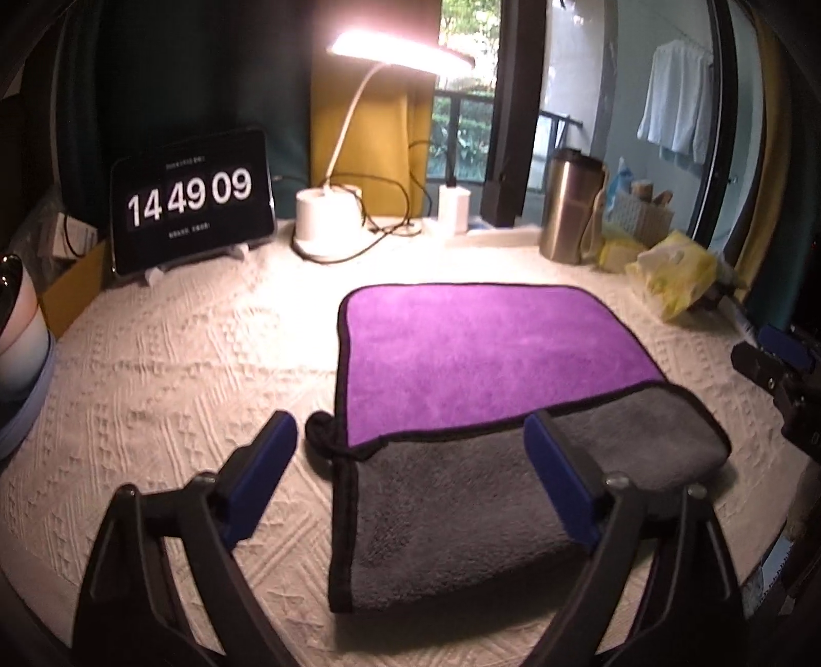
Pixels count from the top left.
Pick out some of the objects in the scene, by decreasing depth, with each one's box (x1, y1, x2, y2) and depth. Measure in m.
1. white plastic basket: [608, 191, 674, 248]; 0.416 m
2. yellow plastic bag: [597, 224, 648, 273]; 0.390 m
3. small white box: [438, 185, 471, 235]; 0.387 m
4. white desk lamp: [294, 30, 475, 261]; 0.383 m
5. white tablet stand: [144, 243, 250, 287]; 0.364 m
6. yellow curtain: [311, 0, 441, 216]; 0.344 m
7. purple and gray towel: [306, 284, 730, 612]; 0.150 m

